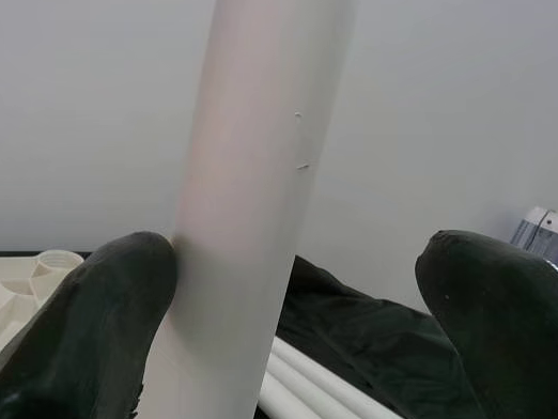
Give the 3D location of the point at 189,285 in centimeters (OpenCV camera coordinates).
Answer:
(-2.0, 1.8, 9.9)

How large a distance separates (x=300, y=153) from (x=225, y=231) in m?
0.02

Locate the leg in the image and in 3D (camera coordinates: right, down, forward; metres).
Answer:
(241, 238), at (-0.008, 0.007, 0.097)

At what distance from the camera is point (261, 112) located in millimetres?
94

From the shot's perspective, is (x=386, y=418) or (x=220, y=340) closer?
(x=220, y=340)

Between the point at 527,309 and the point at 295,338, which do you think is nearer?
the point at 527,309

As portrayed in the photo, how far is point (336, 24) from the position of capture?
94 mm

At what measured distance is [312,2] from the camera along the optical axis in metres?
0.09

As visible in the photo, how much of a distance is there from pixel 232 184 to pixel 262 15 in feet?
0.12

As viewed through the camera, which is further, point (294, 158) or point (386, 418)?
point (386, 418)

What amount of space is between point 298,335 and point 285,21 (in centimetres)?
56.5

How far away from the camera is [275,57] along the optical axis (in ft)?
0.30

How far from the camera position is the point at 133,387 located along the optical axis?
0.242 ft

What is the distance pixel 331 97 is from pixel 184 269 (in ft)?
0.17

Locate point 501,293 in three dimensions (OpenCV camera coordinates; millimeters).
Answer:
(38, 14, 74)

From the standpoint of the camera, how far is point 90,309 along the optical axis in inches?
2.52

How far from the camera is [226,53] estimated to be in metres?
0.10

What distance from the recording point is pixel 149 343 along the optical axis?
3.21 inches
